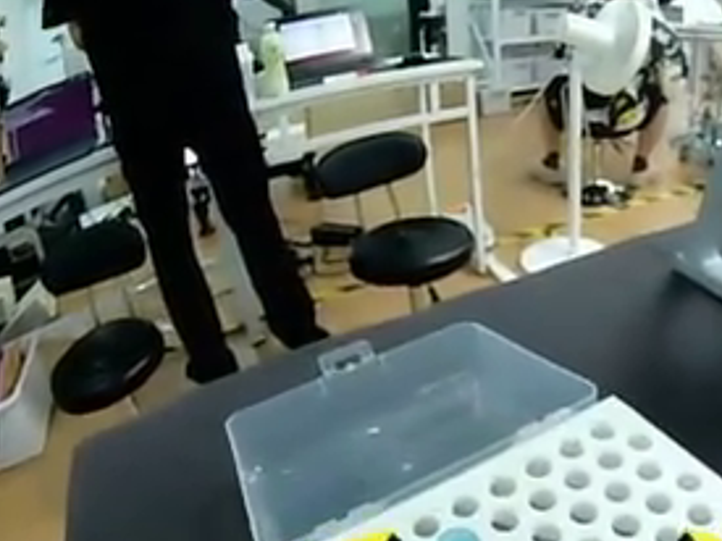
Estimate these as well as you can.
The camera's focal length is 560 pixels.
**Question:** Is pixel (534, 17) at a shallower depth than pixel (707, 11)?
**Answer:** nope

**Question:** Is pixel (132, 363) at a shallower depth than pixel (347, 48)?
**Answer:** yep

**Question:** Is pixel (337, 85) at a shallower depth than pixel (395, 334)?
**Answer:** nope

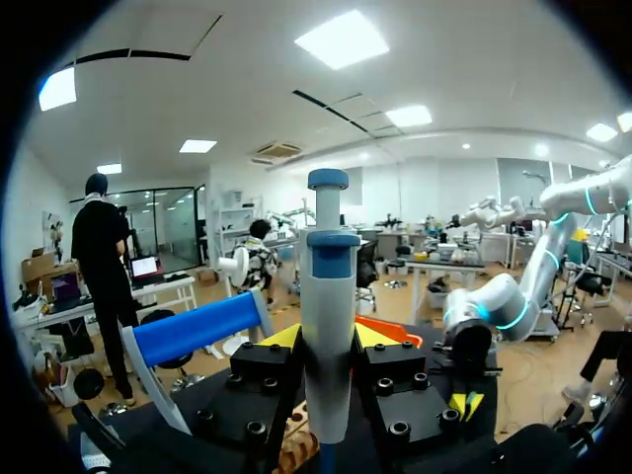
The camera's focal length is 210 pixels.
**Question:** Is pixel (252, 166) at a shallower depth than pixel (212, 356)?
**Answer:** nope

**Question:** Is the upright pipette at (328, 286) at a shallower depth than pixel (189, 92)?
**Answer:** yep

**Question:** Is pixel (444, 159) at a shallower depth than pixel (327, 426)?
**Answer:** nope

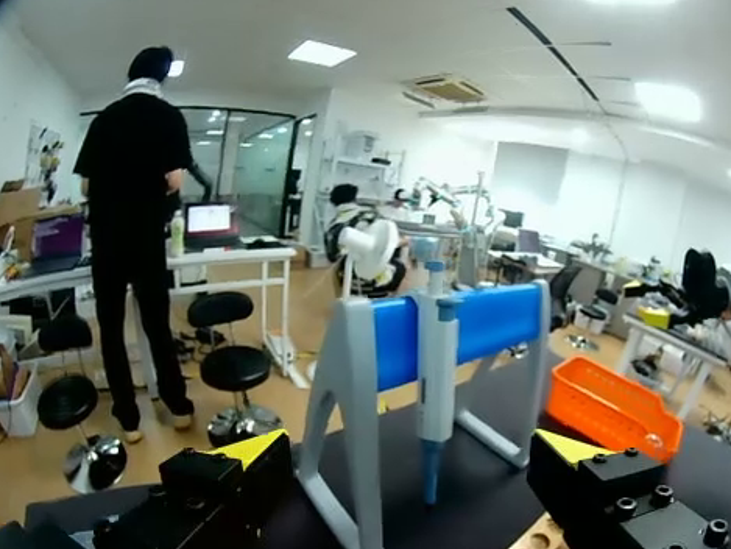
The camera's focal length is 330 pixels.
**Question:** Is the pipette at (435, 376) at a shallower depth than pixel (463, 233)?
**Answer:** yep

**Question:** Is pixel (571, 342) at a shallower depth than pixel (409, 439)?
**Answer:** nope

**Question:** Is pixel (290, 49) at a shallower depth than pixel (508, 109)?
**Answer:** yep

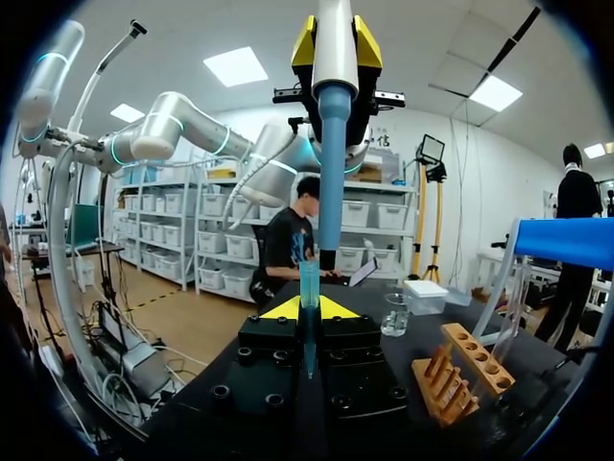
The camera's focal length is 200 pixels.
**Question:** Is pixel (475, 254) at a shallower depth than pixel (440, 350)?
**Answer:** nope

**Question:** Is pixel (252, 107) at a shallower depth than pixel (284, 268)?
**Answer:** nope

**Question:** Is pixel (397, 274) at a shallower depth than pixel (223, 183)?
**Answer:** yep

